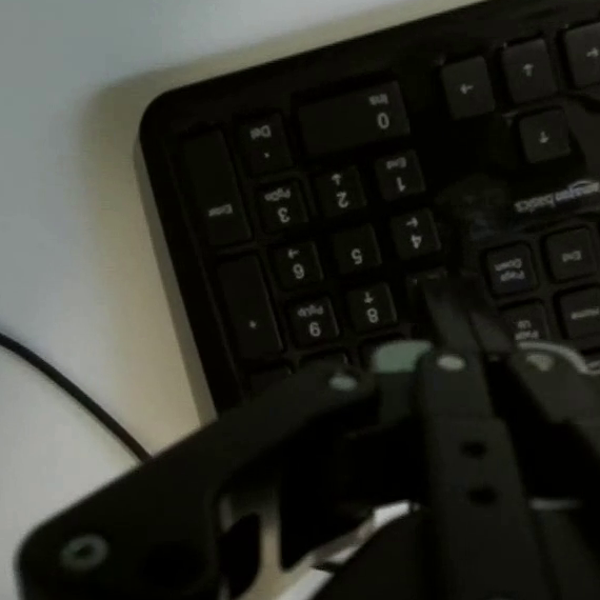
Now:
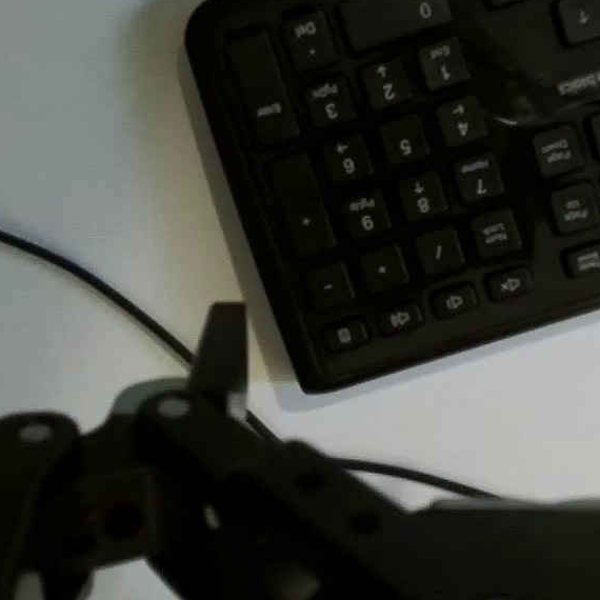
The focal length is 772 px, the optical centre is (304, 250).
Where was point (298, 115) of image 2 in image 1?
[250, 217]
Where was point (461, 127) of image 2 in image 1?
[414, 240]
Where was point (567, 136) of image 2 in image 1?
[522, 255]
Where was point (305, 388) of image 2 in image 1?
hidden
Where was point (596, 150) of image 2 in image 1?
[550, 271]
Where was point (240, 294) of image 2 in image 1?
[186, 384]
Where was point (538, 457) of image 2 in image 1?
hidden
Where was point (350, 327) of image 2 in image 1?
hidden
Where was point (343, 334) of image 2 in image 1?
hidden
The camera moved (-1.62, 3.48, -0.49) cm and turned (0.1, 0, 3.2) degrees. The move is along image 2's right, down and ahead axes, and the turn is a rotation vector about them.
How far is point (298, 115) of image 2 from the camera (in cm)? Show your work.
Same point in image 1: (250, 217)
Lens distortion: small
Corrected for the turn = (250, 217) rotated by (-0.1, 0, -3.2) degrees = (248, 221)
Disparity in y = 221 − 115 = 106 px
Pixels from centre = 221 − 250 = -29 px
Depth = (focal length × move down − pixels from centre × move ahead) ÷ disparity = (772 × 3.48 − (-29) × (-0.49)) ÷ 106 = (2686.56 − 14.21) ÷ 106 = 2672.35 ÷ 106 = 25.2 cm
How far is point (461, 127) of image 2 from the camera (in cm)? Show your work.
Same point in image 1: (414, 240)
Lens distortion: small
Corrected for the turn = (414, 240) rotated by (-0.1, 0, -3.2) degrees = (413, 235)
Disparity in y = 235 − 127 = 108 px
Pixels from centre = 235 − 250 = -15 px
Depth = (focal length × move down − pixels from centre × move ahead) ÷ disparity = (772 × 3.48 − (-15) × (-0.49)) ÷ 108 = (2686.56 − 7.35) ÷ 108 = 2679.21 ÷ 108 = 24.8 cm
